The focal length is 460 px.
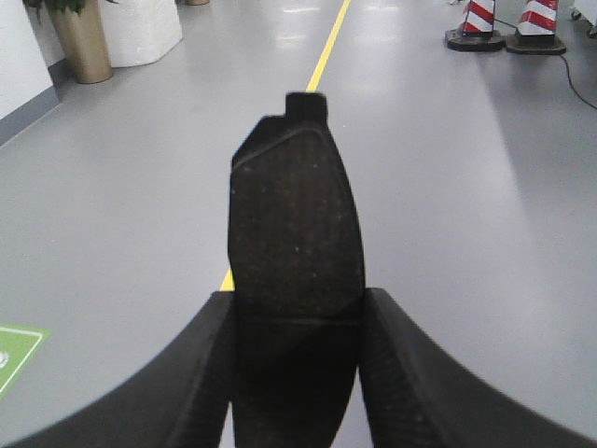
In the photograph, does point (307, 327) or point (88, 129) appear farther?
point (88, 129)

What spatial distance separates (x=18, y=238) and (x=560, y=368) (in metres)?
1.902

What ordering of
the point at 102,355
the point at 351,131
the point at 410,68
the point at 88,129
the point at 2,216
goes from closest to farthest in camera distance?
1. the point at 102,355
2. the point at 2,216
3. the point at 351,131
4. the point at 88,129
5. the point at 410,68

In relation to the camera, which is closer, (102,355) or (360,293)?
(360,293)

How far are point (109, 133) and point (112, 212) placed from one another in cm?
76.9

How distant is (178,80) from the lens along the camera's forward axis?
3.072 m

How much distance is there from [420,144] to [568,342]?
1.177 meters

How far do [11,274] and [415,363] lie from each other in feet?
6.146

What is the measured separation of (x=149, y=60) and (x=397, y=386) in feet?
11.872

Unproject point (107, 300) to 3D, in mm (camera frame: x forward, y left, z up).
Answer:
(1511, 624, -297)

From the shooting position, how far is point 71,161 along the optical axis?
2.264 metres

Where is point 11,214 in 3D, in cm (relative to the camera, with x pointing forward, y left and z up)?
(193.6, 120.0, -2.1)

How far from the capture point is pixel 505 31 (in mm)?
3623

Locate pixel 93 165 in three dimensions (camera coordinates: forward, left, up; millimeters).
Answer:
(2226, 987, 209)

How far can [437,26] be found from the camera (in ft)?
12.398

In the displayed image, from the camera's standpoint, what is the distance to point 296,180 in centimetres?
12.8

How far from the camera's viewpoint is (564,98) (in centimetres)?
260.1

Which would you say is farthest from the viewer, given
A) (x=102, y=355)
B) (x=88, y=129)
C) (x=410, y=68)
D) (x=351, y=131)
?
(x=410, y=68)

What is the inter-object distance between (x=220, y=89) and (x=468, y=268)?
1.967 meters

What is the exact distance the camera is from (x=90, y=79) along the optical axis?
308.6cm

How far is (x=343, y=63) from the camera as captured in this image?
10.433 feet

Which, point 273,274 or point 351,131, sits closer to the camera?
point 273,274

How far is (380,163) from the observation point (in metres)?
2.123
